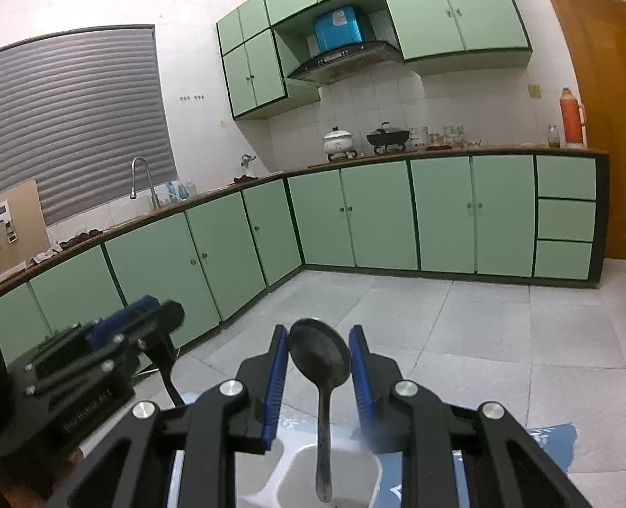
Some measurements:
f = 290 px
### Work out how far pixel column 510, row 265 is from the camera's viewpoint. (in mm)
1379 millimeters

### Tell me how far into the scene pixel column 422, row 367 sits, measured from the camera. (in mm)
1049 millimeters

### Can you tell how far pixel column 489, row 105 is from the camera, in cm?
151.2 centimeters

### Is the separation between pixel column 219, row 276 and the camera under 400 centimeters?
Yes

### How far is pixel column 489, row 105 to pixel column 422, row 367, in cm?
172.1 centimeters

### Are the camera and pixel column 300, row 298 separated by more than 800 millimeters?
Yes

